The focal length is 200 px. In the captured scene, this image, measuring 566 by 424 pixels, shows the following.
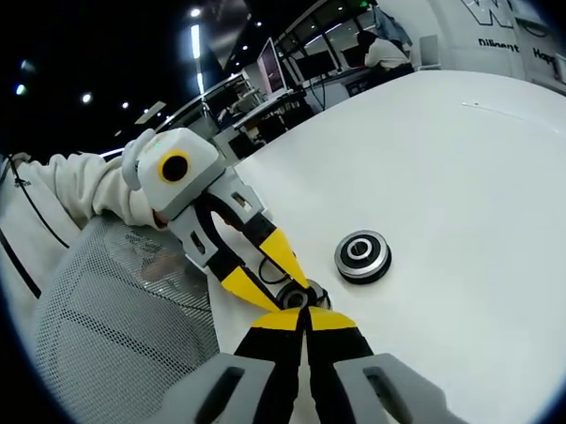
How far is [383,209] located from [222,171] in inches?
6.34

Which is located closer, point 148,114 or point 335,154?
point 335,154

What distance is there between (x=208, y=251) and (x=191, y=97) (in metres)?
5.153

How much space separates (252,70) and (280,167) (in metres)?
4.641

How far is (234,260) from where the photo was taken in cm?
14.4

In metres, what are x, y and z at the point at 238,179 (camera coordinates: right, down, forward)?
(-0.041, -0.030, 0.180)

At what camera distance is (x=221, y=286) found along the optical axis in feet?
0.718

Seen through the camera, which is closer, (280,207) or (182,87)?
(280,207)

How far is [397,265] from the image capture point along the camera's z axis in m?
0.132

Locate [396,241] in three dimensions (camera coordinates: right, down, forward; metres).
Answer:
(0.095, 0.025, 0.147)

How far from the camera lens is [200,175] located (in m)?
0.161

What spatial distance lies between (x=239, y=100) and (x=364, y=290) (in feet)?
12.844

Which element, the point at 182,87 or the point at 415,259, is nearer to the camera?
the point at 415,259

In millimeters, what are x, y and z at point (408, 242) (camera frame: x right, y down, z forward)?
(103, 25, 139)

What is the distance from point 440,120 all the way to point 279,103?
2.021 feet

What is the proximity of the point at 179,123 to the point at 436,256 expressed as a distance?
5.365m

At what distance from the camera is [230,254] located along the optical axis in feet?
0.485

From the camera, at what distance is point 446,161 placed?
17.4cm

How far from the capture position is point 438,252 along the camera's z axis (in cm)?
11.6

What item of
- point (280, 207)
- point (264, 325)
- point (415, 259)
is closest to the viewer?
point (264, 325)

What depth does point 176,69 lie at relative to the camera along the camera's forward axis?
282.5cm

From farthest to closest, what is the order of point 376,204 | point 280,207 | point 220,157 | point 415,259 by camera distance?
point 280,207, point 376,204, point 220,157, point 415,259

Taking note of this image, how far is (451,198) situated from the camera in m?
0.140
